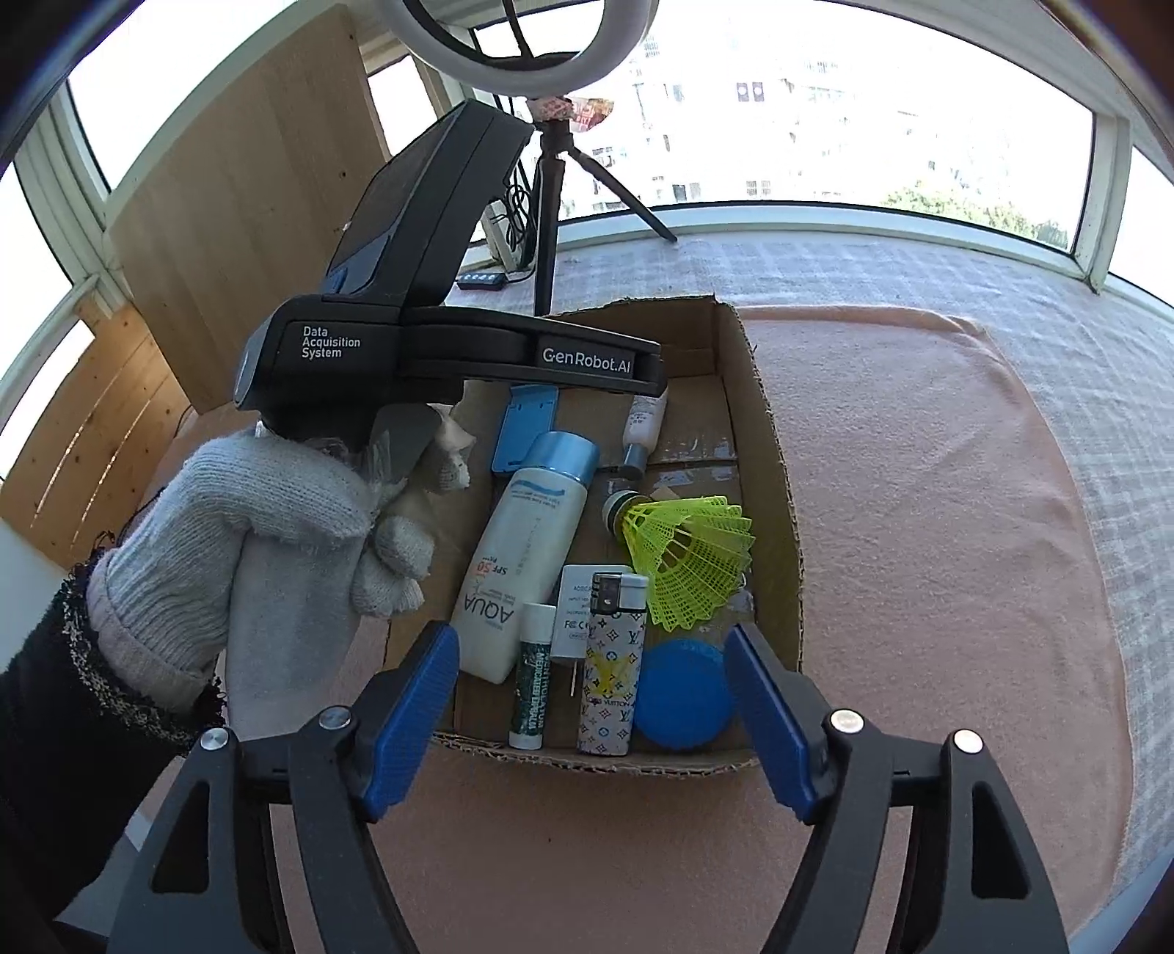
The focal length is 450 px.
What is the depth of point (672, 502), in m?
0.207
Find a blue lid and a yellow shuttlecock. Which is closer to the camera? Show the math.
Blue lid: at (560, 452), depth ≈ 25.5 cm
Yellow shuttlecock: at (690, 548), depth ≈ 20.7 cm
Compare the depths: 20.7 < 25.5
Closer: yellow shuttlecock
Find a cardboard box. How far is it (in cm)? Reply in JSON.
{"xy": [719, 445], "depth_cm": 26.8}
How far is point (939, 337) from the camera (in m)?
0.284
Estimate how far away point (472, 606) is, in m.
0.217
